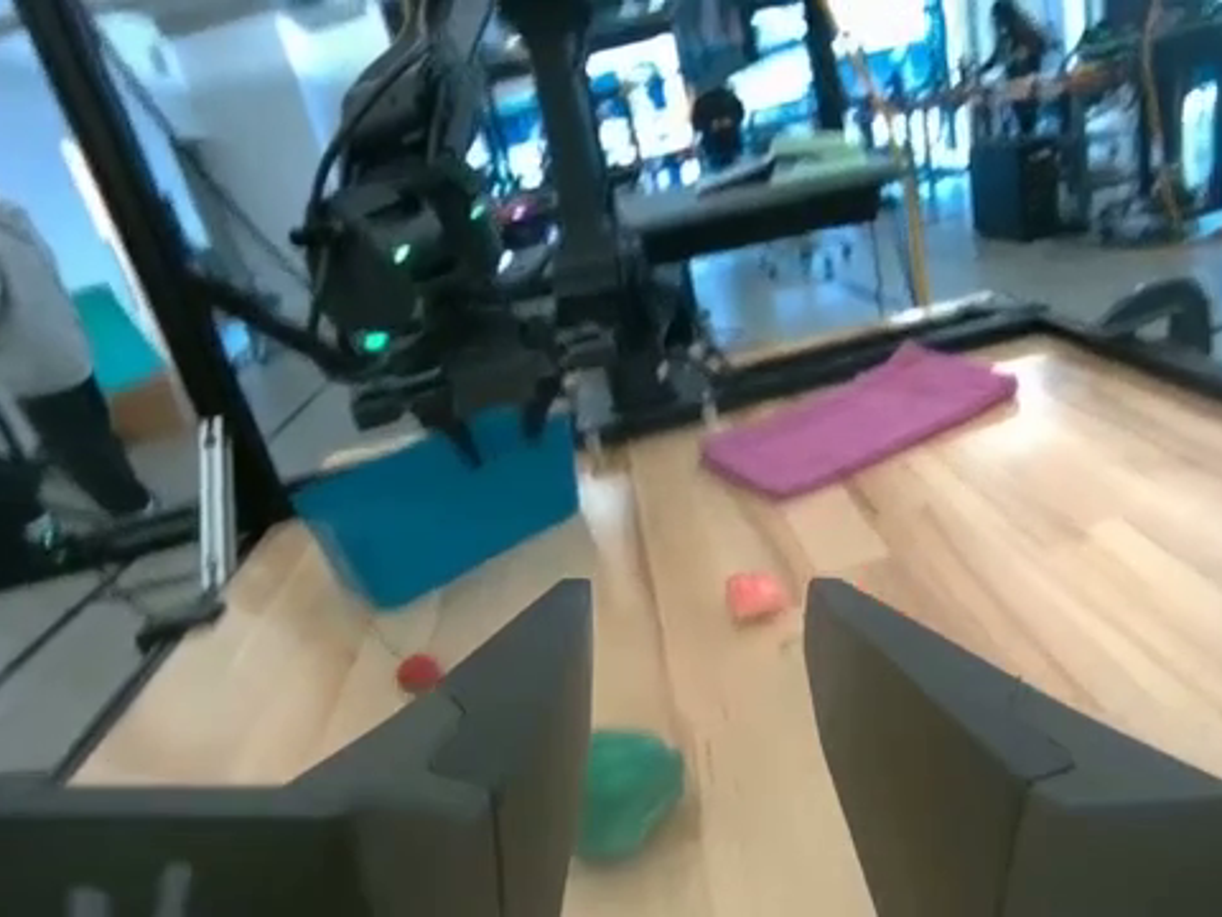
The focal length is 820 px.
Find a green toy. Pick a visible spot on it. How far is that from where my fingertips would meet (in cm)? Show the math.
Where the fingertips would meet: pixel (711, 602), depth ≈ 10.9 cm
Green toy: pixel (635, 767), depth ≈ 30.6 cm
Ahead = object depth - fingertip depth = 30.6 - 10.9 = 19.7 cm
Right of the fingertips ≈ -0.9 cm
Down from the fingertips ≈ 9.5 cm
Total distance = √(ahead² + right² + down²) = √(19.7² + (-0.9)² + 9.5²) = 21.9 cm
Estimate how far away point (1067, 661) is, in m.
0.35
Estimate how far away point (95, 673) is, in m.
0.57
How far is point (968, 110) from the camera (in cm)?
422.6
